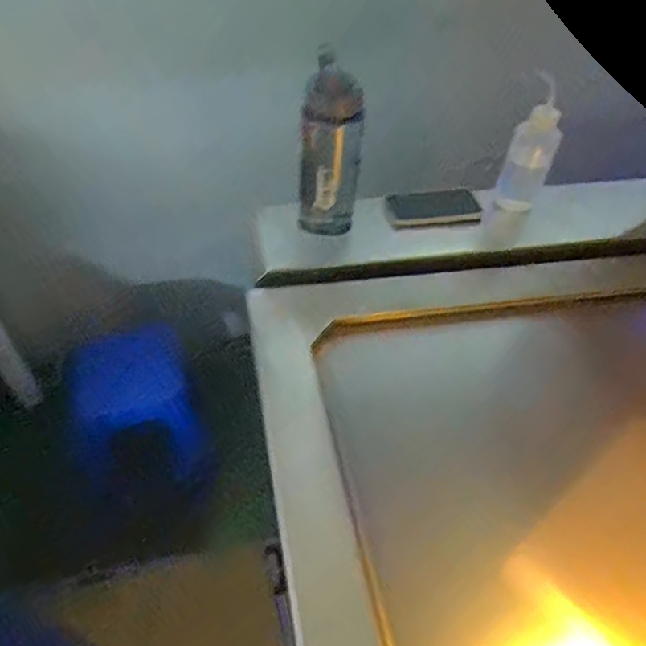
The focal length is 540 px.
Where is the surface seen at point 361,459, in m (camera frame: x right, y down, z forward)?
(0.079, 0.277, 1.093)

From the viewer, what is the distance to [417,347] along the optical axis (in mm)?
1036

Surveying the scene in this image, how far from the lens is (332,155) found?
0.79 metres

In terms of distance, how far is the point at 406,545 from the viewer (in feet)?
3.52

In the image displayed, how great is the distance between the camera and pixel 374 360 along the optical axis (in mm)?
1038

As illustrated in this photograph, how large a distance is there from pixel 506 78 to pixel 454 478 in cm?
73.4

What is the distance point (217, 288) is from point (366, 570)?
45.56 inches

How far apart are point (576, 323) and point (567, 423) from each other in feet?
0.63

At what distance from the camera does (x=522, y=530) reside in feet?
3.37

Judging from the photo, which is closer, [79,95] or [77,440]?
[79,95]

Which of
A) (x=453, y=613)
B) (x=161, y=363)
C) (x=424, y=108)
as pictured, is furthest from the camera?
(x=161, y=363)

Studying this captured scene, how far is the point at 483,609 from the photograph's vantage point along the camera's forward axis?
39.76 inches

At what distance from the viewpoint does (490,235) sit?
37.46 inches

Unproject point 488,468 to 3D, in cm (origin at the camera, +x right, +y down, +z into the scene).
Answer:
(32.9, 28.9, 106.4)

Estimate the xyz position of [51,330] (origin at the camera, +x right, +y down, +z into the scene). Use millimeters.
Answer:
(-830, 23, 1643)

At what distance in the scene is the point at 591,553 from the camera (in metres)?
0.98

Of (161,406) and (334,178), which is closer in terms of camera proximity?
(334,178)

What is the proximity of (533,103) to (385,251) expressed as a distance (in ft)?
1.06

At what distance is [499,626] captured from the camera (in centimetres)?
99.2

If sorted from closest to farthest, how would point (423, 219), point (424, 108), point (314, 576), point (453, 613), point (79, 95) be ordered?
point (314, 576) < point (79, 95) < point (424, 108) < point (423, 219) < point (453, 613)

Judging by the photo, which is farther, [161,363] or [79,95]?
[161,363]

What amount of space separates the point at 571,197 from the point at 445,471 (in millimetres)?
612

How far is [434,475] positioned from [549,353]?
1.087 feet
